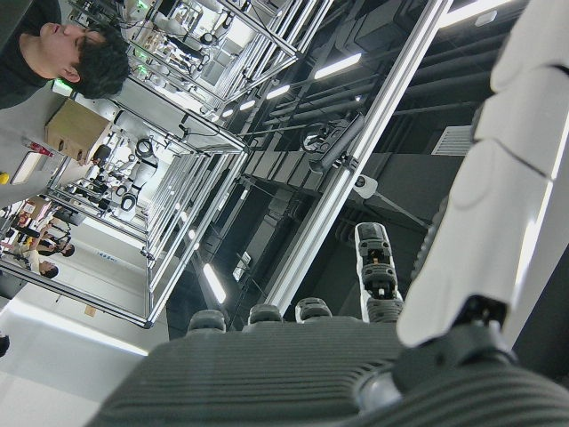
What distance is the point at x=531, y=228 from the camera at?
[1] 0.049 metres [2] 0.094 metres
2

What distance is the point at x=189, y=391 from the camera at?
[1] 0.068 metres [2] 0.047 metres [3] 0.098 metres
3

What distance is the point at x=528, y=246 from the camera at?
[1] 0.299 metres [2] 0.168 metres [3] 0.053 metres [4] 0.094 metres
4

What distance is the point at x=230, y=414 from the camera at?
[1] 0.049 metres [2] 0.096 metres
2

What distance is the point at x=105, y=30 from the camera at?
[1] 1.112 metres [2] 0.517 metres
1

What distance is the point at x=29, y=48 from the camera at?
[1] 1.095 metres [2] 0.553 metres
1

